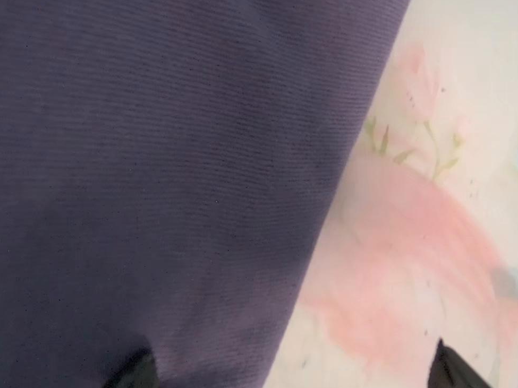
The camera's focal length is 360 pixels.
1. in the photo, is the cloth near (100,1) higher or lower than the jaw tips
In the photo, the cloth near (100,1) appears higher than the jaw tips.
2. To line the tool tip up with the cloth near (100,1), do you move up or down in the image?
Up, in the image.
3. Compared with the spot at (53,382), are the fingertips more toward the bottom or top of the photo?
The fingertips are nearer the top of the photo than the spot at (53,382).
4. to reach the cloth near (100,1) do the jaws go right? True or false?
false
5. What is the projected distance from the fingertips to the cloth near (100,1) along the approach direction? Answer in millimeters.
About 27 mm, forward only.
